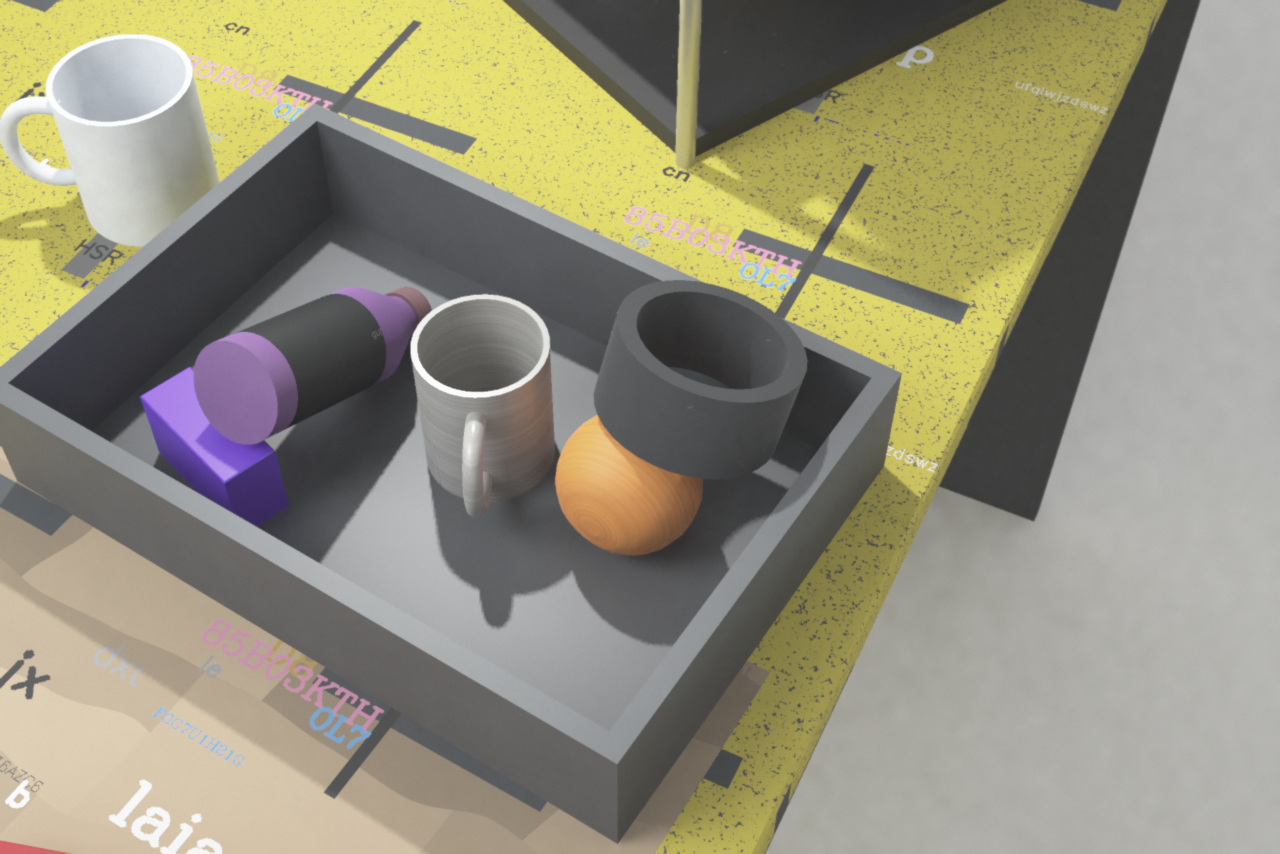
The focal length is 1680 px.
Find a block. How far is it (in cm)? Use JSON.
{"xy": [213, 454], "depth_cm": 83.8}
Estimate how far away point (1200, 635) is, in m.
1.837
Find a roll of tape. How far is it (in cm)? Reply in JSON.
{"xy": [688, 409], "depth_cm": 77.6}
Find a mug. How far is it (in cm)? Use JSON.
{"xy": [129, 155], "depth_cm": 94.9}
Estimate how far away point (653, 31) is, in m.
1.113
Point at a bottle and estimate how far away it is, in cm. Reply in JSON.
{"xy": [304, 360], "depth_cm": 82.9}
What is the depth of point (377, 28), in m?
1.137
